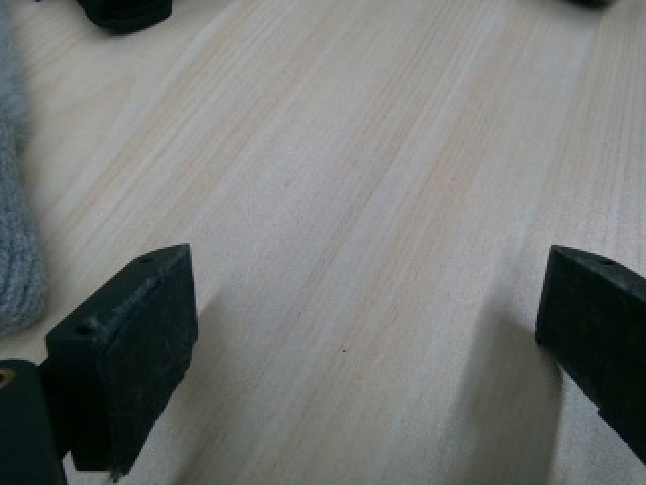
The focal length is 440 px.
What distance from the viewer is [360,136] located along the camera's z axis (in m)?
0.135

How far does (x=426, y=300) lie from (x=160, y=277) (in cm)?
6.4

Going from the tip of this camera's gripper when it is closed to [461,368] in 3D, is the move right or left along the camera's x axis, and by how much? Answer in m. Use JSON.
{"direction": "right", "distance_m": 0.021}

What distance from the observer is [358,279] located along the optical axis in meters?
0.113

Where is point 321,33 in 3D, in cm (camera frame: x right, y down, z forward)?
(0.0, -7.5, 15.6)

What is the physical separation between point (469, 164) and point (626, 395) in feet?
0.254

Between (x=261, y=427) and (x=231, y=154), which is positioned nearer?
(x=261, y=427)

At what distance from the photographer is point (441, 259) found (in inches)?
4.54

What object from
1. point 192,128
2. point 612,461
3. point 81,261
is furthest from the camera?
point 192,128

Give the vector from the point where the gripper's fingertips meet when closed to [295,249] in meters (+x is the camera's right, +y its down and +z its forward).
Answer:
(-0.018, -0.006, 0.003)

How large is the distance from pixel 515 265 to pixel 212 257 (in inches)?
3.14

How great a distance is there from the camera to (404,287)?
11.2 cm

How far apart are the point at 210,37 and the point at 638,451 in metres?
0.164

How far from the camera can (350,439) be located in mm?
95

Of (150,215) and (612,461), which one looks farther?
(150,215)

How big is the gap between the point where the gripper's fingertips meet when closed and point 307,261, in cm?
1.5

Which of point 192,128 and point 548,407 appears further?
point 192,128

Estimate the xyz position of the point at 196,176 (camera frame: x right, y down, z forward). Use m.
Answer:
(-0.037, -0.019, 0.128)

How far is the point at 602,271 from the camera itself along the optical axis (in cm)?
7.3

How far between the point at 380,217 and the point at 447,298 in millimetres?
28

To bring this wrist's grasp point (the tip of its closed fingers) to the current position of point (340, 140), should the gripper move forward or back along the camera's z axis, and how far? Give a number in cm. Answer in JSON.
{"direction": "forward", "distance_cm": 2.0}

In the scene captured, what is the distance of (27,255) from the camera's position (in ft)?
0.336

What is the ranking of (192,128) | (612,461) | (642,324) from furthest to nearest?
1. (192,128)
2. (612,461)
3. (642,324)

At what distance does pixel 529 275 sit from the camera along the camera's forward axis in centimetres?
11.3

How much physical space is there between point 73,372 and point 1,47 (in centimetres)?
13.4

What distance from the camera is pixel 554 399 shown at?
0.099 m

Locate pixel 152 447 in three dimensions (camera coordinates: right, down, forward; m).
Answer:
(-0.037, 0.044, 0.095)
